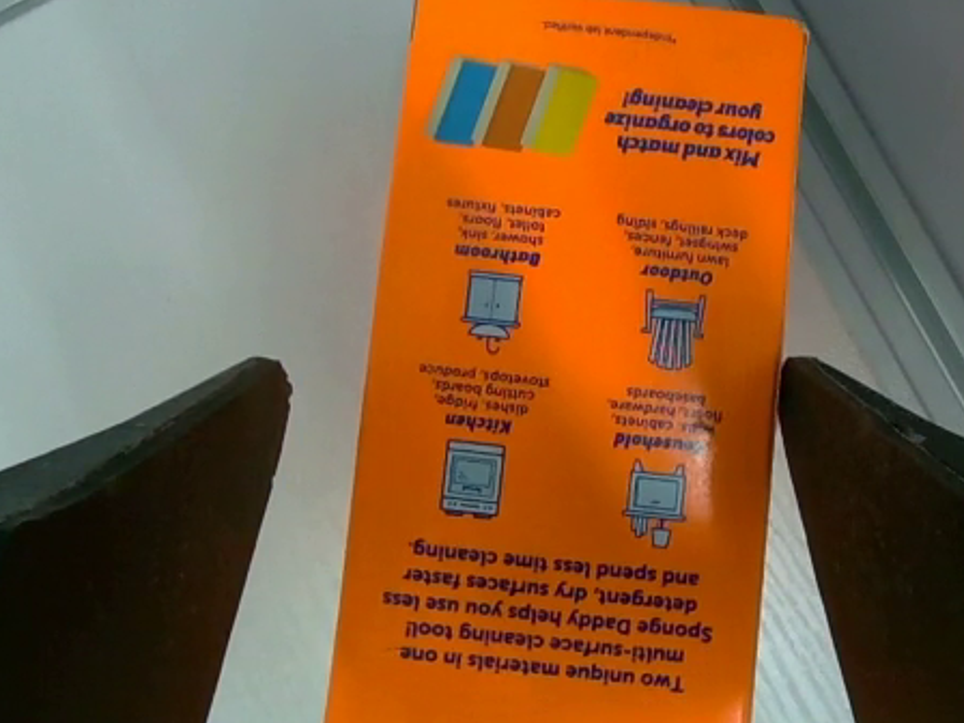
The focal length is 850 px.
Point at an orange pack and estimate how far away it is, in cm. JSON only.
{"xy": [556, 569], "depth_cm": 13.8}
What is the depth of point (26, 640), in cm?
7.7
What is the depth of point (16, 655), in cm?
7.6
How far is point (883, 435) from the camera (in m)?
0.104
